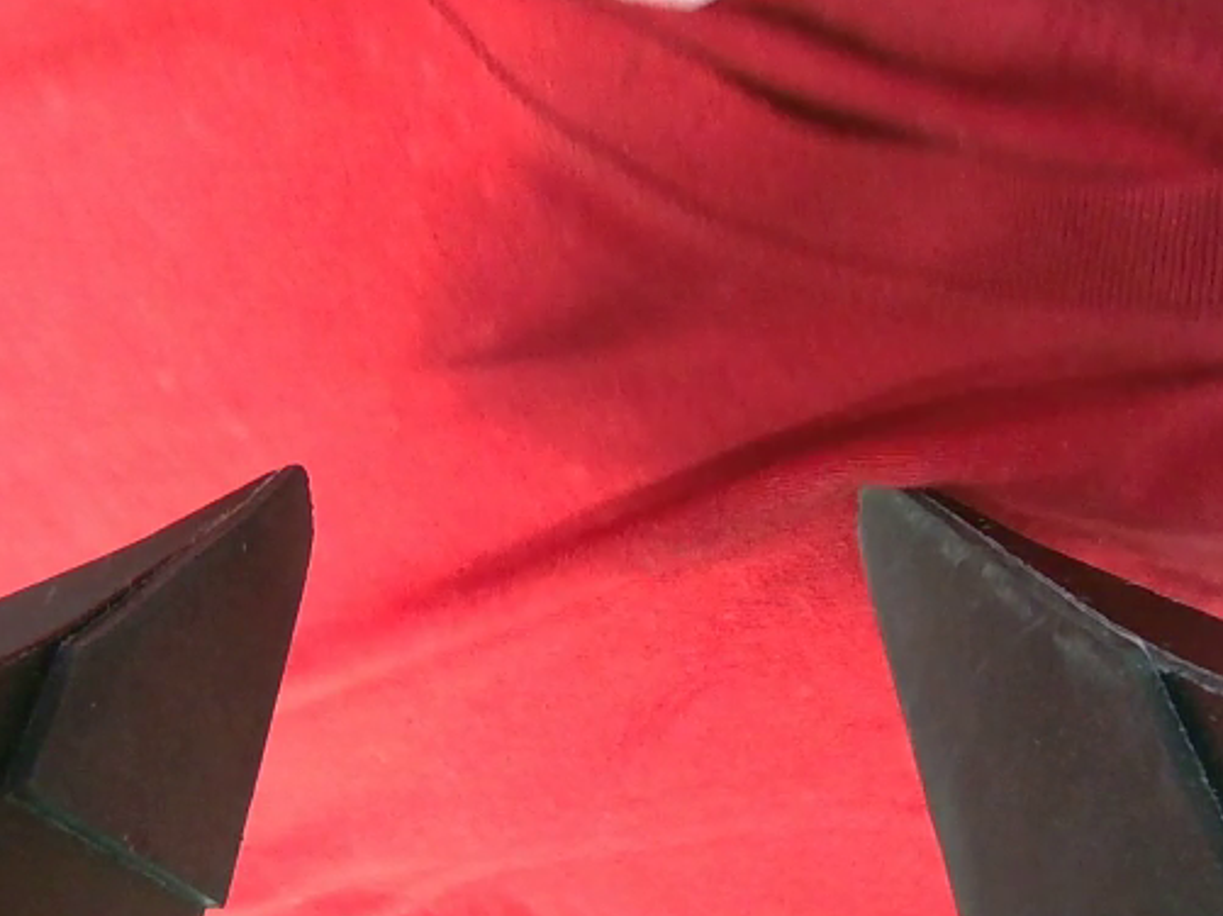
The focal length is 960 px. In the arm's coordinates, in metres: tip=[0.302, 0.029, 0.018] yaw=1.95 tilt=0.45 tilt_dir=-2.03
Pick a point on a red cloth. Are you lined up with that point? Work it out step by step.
Red cloth: pixel (220, 162)
Going straight down, the gripper lands at: (604, 459)
Offset right in the image ≈ -0.064 m
Offset up in the image ≈ 0.044 m
Image right, in the arm's axes = (cos(yaw), sin(yaw)) = (cos(1.95), sin(1.95)) = (-0.370, 0.929)
Image up, in the arm's axes = (-sin(yaw), cos(yaw)) = (-0.929, -0.370)
Move = offset right · image right + offset up · image up = -0.064 · (-0.370, 0.929) + 0.044 · (-0.929, -0.370) = (-0.017, -0.076) m
New position = tip + move = (0.302, 0.029) + (-0.017, -0.076) = (0.285, -0.047) m
Length of the move = √((-0.017)² + (-0.076)²) = 0.078 m
Lined up (within 0.02 m)? 0.078 ≥ 0.02, so no
